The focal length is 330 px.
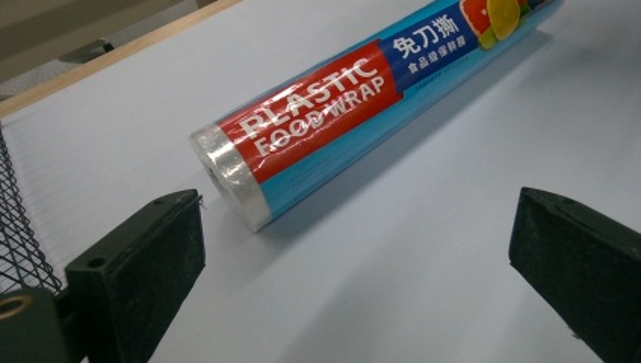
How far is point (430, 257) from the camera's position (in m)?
0.162

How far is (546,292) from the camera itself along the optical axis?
0.269ft

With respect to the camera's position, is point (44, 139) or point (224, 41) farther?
point (224, 41)

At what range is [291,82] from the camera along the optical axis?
0.591 ft

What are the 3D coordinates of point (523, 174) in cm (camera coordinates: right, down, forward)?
(11.6, -0.4, 18.7)

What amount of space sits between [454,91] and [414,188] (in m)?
0.101

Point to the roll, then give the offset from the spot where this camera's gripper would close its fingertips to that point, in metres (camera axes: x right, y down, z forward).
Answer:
(363, 106), offset (0.014, -0.049, 0.067)

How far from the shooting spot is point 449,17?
204 millimetres

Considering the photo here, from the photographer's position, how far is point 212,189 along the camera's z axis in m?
0.213

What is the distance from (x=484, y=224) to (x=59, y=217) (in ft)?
0.860

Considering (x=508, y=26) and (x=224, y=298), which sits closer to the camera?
(x=224, y=298)

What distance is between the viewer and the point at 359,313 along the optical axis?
15.0 cm

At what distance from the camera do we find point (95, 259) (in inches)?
2.38

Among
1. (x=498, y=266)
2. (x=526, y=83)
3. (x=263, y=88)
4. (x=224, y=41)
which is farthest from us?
(x=224, y=41)

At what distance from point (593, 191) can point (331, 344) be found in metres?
0.158

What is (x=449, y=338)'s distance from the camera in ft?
0.455

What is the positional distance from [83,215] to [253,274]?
130mm

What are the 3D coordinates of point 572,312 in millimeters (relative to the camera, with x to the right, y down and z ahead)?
(58, 30, 75)
